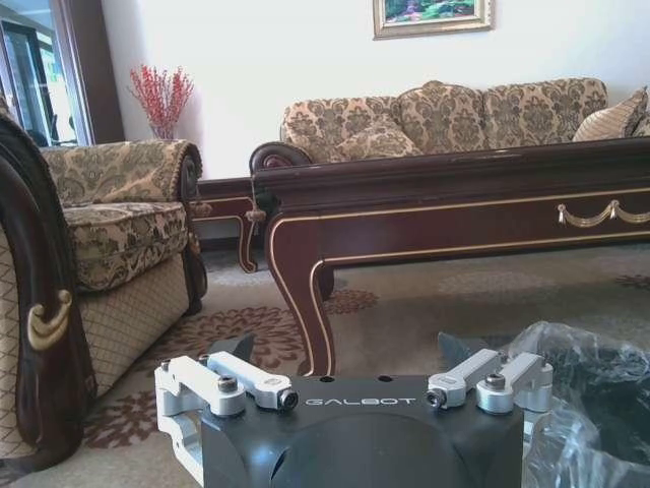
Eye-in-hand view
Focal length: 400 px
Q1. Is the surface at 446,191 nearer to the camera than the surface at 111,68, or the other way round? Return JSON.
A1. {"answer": "surface at 446,191"}

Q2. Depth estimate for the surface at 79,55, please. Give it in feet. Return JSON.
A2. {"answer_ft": 7.8}

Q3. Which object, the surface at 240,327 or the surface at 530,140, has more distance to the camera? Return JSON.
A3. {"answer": "surface at 530,140"}

